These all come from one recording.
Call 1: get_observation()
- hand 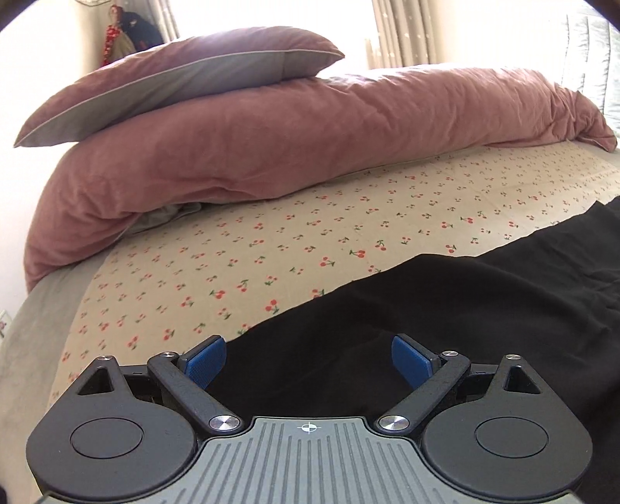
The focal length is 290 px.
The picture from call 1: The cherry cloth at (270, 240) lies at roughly 34.2 cm from the camera.
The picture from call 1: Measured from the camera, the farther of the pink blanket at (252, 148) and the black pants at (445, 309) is the pink blanket.
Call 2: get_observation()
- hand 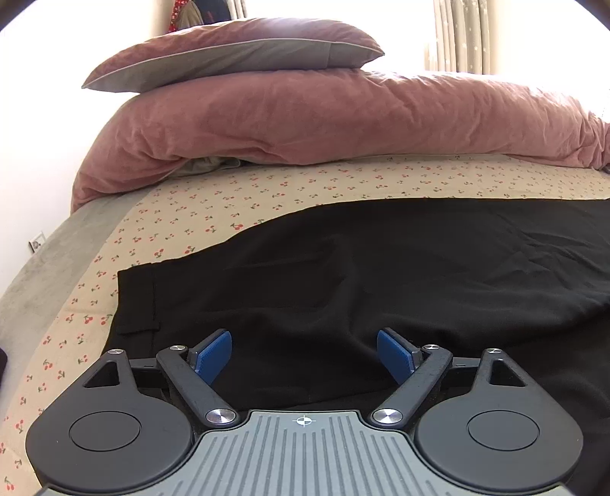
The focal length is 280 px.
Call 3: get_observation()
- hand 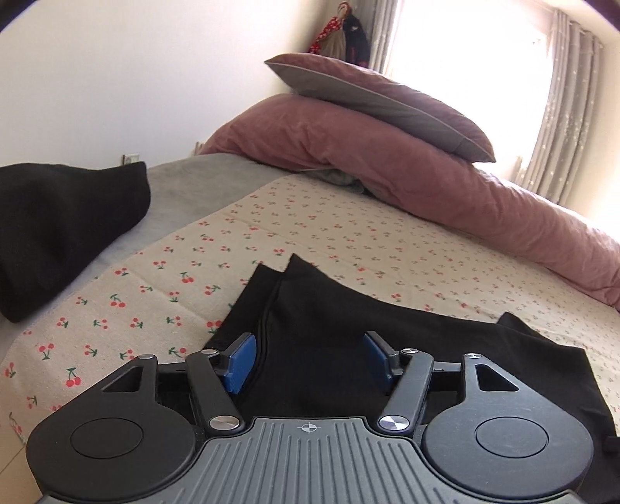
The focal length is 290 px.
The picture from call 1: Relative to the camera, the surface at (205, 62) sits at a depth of 36.3 cm.
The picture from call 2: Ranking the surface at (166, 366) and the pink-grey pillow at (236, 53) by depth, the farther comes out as the pink-grey pillow at (236, 53).
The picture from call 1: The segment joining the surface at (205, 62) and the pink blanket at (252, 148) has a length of 19.1 cm.
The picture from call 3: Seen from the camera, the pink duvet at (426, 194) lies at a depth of 59.9 cm.
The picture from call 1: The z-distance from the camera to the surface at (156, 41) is 131.6 cm.
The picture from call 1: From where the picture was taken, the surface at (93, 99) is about 33.2 cm away.
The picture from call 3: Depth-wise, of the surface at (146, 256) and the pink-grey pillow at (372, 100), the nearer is the surface at (146, 256).
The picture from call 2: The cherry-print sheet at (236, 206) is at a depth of 38.2 cm.
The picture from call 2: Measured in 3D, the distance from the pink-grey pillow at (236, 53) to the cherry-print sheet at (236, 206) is 34.3 cm.
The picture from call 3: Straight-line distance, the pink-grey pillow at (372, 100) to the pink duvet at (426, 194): 28.9 cm.
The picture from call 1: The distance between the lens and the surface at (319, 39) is 37.8 cm.
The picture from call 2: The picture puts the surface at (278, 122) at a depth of 42.8 cm.
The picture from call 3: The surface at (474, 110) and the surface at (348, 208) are 221.6 cm apart.
